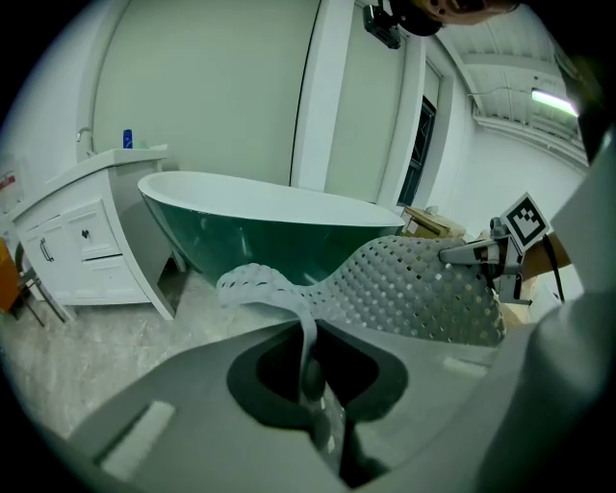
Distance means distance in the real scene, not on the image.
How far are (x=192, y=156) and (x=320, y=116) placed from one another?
854mm

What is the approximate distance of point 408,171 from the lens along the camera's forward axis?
5.170ft

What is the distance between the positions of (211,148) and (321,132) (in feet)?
2.364

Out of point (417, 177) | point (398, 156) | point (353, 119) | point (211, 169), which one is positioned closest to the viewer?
point (211, 169)

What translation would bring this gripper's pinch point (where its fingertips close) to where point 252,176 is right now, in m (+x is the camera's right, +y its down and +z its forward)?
(-0.411, -0.546, 0.810)

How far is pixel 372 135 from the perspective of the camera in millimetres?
1053

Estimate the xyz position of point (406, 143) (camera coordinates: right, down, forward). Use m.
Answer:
(0.899, -0.965, 1.041)

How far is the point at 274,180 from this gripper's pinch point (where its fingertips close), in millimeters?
1075

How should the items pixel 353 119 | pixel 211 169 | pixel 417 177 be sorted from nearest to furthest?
pixel 211 169
pixel 353 119
pixel 417 177

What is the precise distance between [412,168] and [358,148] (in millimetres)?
1077

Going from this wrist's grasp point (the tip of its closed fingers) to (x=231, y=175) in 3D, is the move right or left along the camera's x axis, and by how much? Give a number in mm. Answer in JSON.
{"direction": "left", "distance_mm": 540}

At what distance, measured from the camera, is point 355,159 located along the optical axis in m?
1.123

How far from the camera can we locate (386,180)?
1.313 m

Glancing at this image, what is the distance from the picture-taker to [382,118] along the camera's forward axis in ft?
3.246

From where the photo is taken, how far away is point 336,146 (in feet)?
3.296

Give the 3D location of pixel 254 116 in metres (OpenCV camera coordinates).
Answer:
(-0.358, -0.837, 0.715)

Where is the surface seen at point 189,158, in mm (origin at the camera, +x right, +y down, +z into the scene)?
(-765, -561, 674)

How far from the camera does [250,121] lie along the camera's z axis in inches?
28.46

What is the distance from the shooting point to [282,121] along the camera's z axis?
2.620 feet

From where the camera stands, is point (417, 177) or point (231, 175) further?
point (417, 177)

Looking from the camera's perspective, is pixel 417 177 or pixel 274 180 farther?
pixel 417 177

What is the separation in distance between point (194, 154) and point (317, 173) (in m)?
0.823

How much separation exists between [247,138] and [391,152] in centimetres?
130.2

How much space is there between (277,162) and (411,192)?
180.2 centimetres

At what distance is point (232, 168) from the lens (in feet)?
2.740

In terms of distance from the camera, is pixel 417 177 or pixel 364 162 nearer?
pixel 364 162
